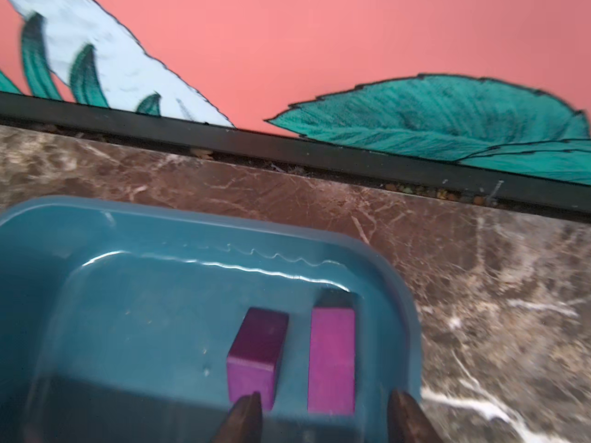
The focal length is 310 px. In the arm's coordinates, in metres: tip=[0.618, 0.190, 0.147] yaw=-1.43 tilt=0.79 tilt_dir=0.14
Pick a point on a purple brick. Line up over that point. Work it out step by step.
Purple brick: at (254, 355)
Going straight down, the gripper lands at: (320, 380)
Offset right in the image: about -0.038 m
Offset up in the image: about 0.014 m
Image right, in the arm's axes = (cos(yaw), sin(yaw)) = (cos(-1.43), sin(-1.43)) = (0.140, -0.990)
Image up, in the arm's axes = (-sin(yaw), cos(yaw)) = (0.990, 0.140)
Move = offset right * image right + offset up * image up = -0.038 * (0.140, -0.990) + 0.014 * (0.990, 0.140) = (0.009, 0.040) m
Goal = tip + move = (0.618, 0.190) + (0.009, 0.040) = (0.627, 0.230) m
Distance to move = sqrt(0.009^2 + 0.040^2) = 0.041 m
Lined up already (within 0.02 m)? 0.041 >= 0.02, so no
